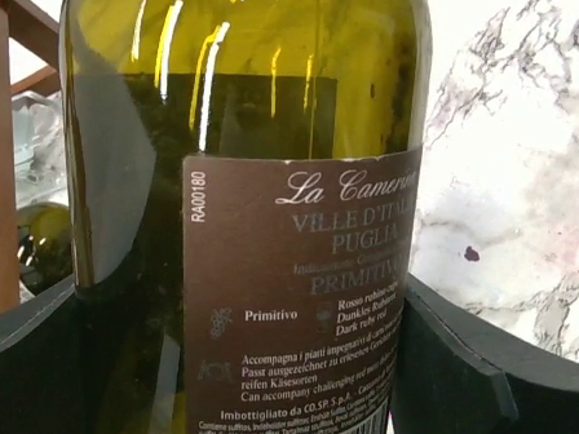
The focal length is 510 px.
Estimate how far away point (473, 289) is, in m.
0.297
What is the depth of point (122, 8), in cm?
8.7
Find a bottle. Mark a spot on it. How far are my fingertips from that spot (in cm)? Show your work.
Where the fingertips would meet: at (243, 273), depth ≈ 14.9 cm
Bottle: at (246, 44), depth ≈ 8.2 cm
Forward = object depth − fingertip depth = 8.2 − 14.9 = -6.7 cm
Right of the fingertips ≈ 0.3 cm
Down from the fingertips ≈ -4.6 cm
Straight-line distance = √(forward² + right² + down²) = √((-6.7)² + 0.3² + (-4.6)²) = 8.1 cm
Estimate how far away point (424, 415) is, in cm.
9.7
